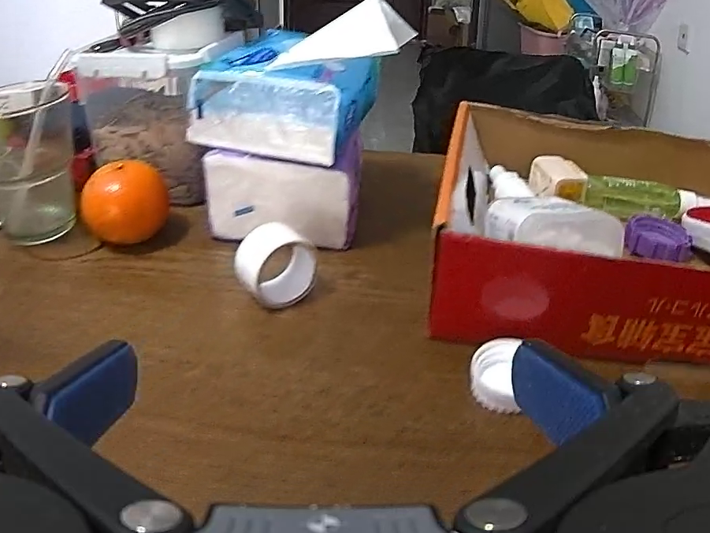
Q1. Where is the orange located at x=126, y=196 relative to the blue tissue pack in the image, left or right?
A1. Left.

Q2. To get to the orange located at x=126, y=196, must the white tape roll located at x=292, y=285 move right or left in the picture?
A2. Left.

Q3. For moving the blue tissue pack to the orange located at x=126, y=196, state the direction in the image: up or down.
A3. Down.

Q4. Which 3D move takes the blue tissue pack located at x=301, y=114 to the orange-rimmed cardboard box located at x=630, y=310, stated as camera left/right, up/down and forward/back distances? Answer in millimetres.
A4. Right: 175 millimetres / down: 111 millimetres / back: 84 millimetres.

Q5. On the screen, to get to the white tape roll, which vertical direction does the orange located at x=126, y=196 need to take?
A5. Down.

